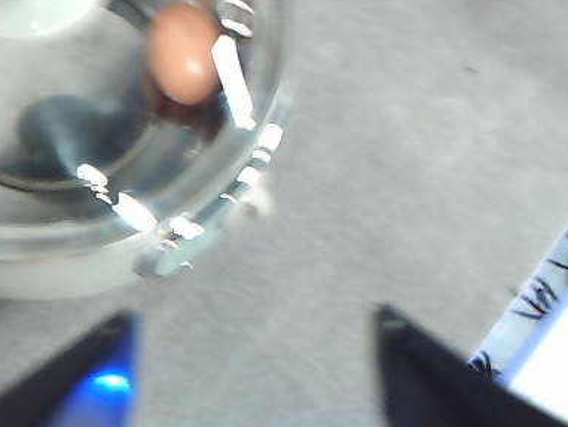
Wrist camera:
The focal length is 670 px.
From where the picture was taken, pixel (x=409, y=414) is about eleven centimetres away.
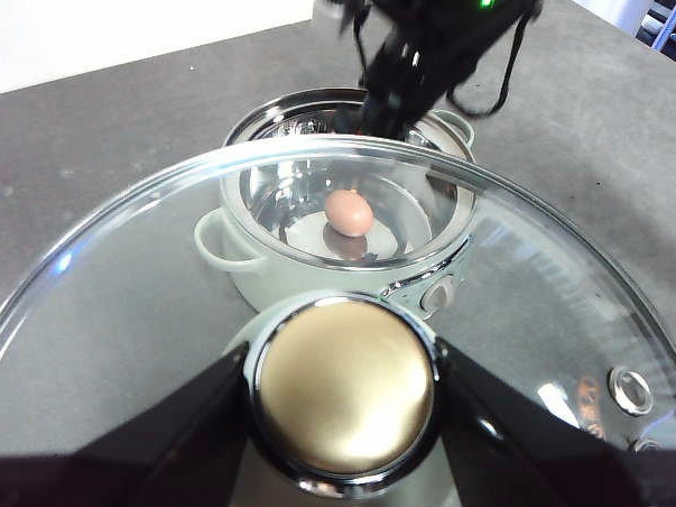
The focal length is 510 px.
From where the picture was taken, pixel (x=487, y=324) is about fifty-three centimetres away.
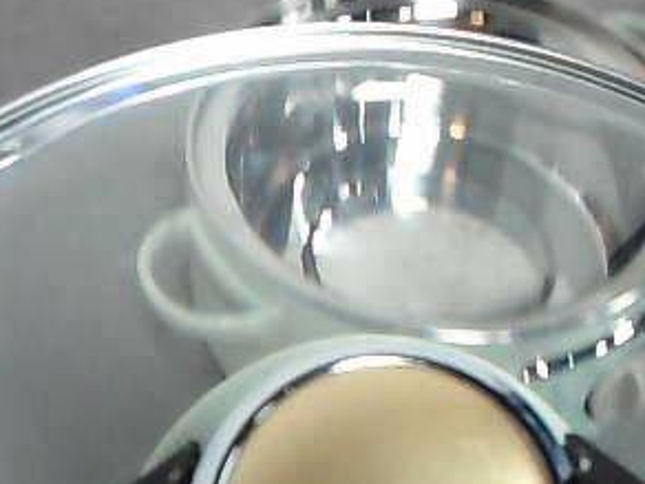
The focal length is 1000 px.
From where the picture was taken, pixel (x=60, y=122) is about twenty centimetres away.
